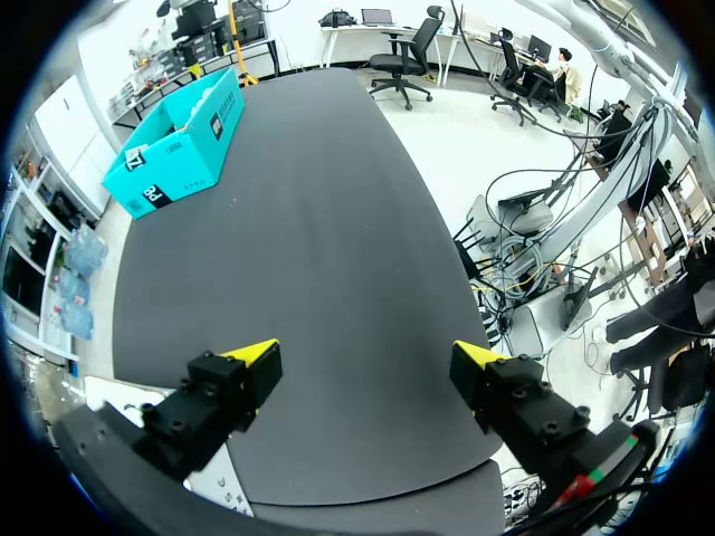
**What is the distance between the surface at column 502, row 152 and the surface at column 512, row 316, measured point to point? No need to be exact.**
about 1582 millimeters

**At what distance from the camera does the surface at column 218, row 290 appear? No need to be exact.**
about 312 millimeters

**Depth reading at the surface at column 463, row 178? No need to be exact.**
about 1486 millimeters

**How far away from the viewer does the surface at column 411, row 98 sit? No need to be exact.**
about 1994 millimeters

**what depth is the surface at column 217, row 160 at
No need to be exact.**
about 404 millimeters

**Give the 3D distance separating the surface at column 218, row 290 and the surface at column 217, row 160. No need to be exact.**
about 296 millimeters

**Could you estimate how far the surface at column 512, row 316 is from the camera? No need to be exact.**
about 838 millimeters

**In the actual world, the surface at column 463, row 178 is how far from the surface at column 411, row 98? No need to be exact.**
about 1242 millimeters

